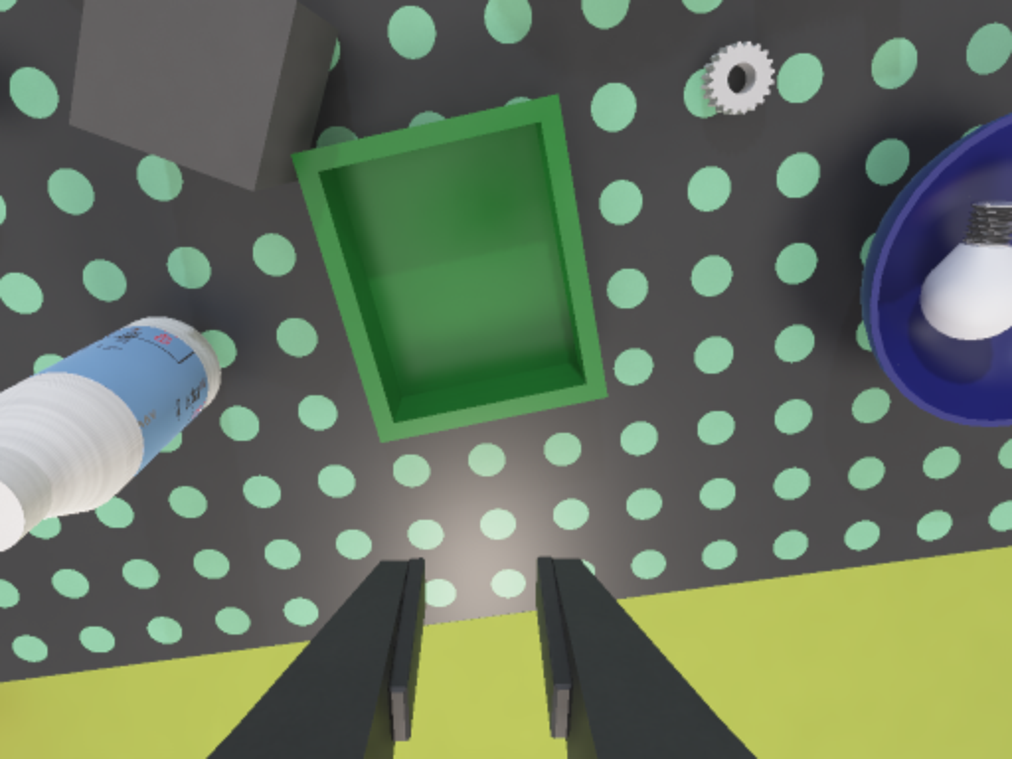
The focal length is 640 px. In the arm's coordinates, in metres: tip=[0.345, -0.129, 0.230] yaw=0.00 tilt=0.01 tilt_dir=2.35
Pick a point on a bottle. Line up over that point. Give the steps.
Bottle: pixel (97, 420)
Going straight down, the gripper lands at: (485, 291)
Offset right in the image ≈ -0.130 m
Offset up in the image ≈ -0.025 m
Image right, in the arm's axes = (cos(yaw), sin(yaw)) = (cos(0.00), sin(0.00)) = (1.000, 0.000)
Image up, in the arm's axes = (-sin(yaw), cos(yaw)) = (0.000, 1.000)
Move = offset right · image right + offset up · image up = -0.130 · (1.000, 0.000) + (-0.025) · (0.000, 1.000) = (-0.130, -0.025) m
Target = tip + move = (0.345, -0.129) + (-0.130, -0.025) = (0.215, -0.154) m
Distance to move = √((-0.130)² + (-0.025)²) = 0.132 m
Lined up before moving (within 0.02 m)? 0.132 ≥ 0.02, so no
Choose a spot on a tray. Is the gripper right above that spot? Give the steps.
Tray: pixel (459, 267)
Going straight down, the gripper lands at: (485, 291)
Offset right in the image ≈ -0.012 m
Offset up in the image ≈ 0.011 m
Image right, in the arm's axes = (cos(yaw), sin(yaw)) = (cos(0.00), sin(0.00)) = (1.000, 0.000)
Image up, in the arm's axes = (-sin(yaw), cos(yaw)) = (0.000, 1.000)
Move = offset right · image right + offset up · image up = -0.012 · (1.000, 0.000) + 0.011 · (0.000, 1.000) = (-0.012, 0.011) m
Target = tip + move = (0.345, -0.129) + (-0.012, 0.011) = (0.333, -0.118) m
Distance to move = √((-0.012)² + 0.011²) = 0.016 m
Lined up (within 0.02 m)? 0.016 < 0.02, so yes
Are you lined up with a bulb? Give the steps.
Bulb: pixel (975, 277)
Going straight down, the gripper lands at: (485, 291)
Offset right in the image ≈ 0.198 m
Offset up in the image ≈ 0.015 m
Image right, in the arm's axes = (cos(yaw), sin(yaw)) = (cos(0.00), sin(0.00)) = (1.000, 0.000)
Image up, in the arm's axes = (-sin(yaw), cos(yaw)) = (0.000, 1.000)
Move = offset right · image right + offset up · image up = 0.198 · (1.000, 0.000) + 0.015 · (0.000, 1.000) = (0.198, 0.015) m
Target = tip + move = (0.345, -0.129) + (0.198, 0.015) = (0.543, -0.114) m
Distance to move = √(0.198² + 0.015²) = 0.199 m
Lined up (within 0.02 m)? 0.199 ≥ 0.02, so no
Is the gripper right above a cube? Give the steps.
Cube: pixel (204, 82)
Going straight down, the gripper lands at: (485, 291)
Offset right in the image ≈ -0.090 m
Offset up in the image ≈ 0.081 m
Image right, in the arm's axes = (cos(yaw), sin(yaw)) = (cos(0.00), sin(0.00)) = (1.000, 0.000)
Image up, in the arm's axes = (-sin(yaw), cos(yaw)) = (0.000, 1.000)
Move = offset right · image right + offset up · image up = -0.090 · (1.000, 0.000) + 0.081 · (0.000, 1.000) = (-0.090, 0.081) m
Target = tip + move = (0.345, -0.129) + (-0.090, 0.081) = (0.255, -0.048) m
Distance to move = √((-0.090)² + 0.081²) = 0.121 m
Lined up (within 0.02 m)? 0.121 ≥ 0.02, so no
